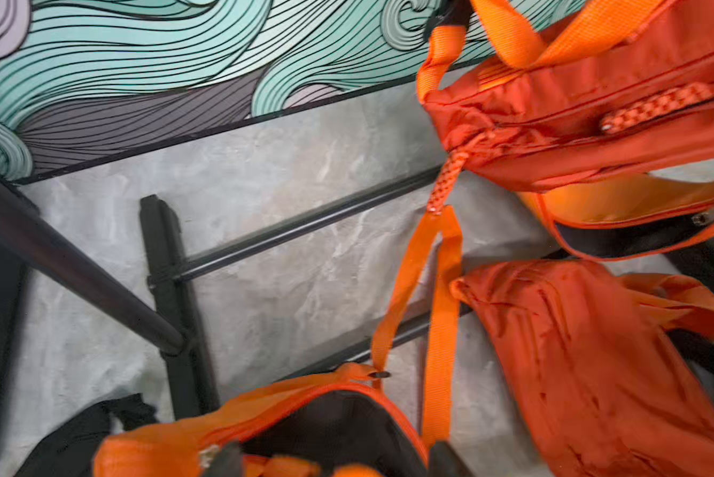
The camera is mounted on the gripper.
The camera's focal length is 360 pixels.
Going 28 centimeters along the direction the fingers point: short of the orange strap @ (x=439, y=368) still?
no

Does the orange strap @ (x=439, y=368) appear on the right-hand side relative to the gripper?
yes

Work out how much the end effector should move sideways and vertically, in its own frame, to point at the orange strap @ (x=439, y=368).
10.4 centimeters to the right / 17.3 centimeters down

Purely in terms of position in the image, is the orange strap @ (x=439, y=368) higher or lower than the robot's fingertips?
higher

